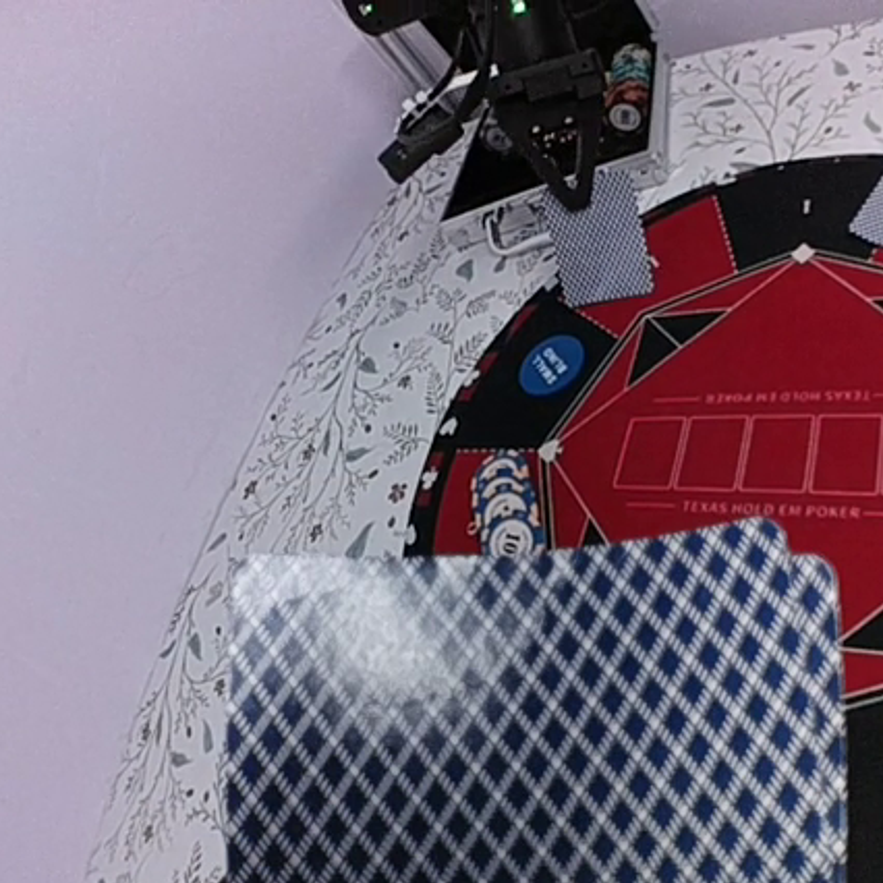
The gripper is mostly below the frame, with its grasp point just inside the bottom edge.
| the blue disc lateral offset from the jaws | 18 mm to the right. |
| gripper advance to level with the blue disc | 393 mm. |
